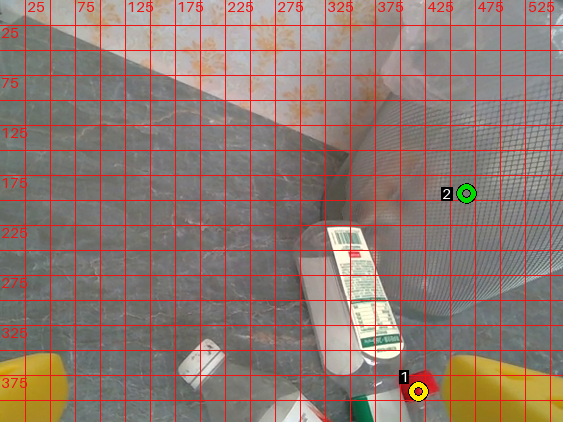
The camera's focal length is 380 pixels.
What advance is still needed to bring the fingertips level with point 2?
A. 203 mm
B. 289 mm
A.

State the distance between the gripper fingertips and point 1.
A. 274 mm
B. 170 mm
A.

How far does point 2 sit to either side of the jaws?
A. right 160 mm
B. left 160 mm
A.

